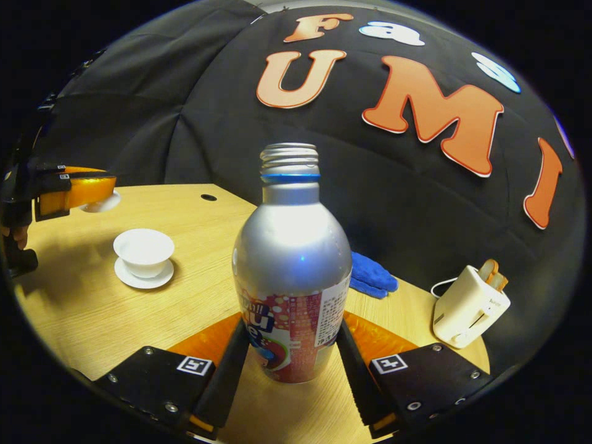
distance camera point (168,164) 736 mm.
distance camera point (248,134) 603 mm.
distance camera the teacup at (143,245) 232 mm.
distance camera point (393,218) 476 mm.
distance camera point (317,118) 489 mm.
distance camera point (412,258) 484 mm.
